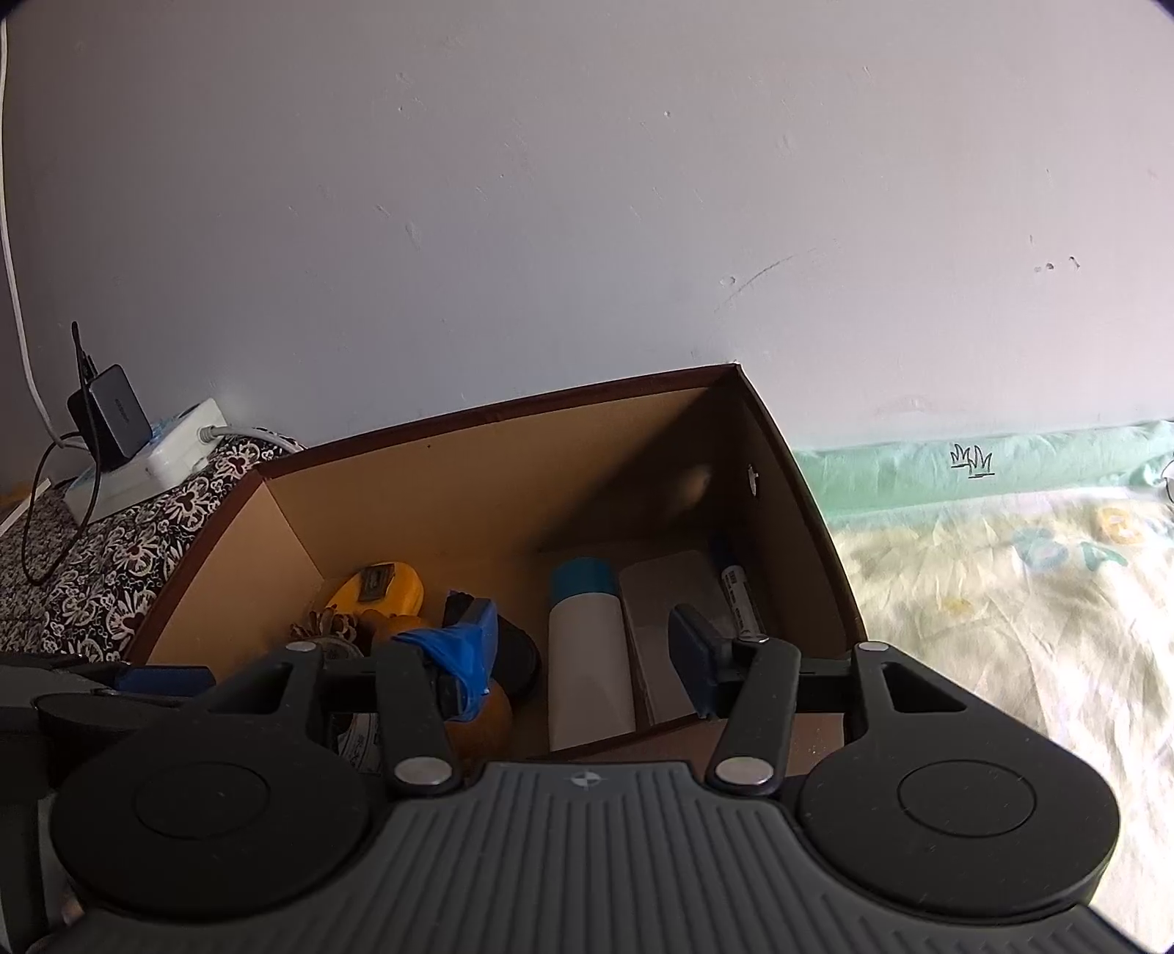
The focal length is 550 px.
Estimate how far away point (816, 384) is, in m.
0.293
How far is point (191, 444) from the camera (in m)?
0.316
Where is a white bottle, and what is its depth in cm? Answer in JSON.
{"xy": [588, 680], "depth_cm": 24.6}
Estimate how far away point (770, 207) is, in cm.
24.3
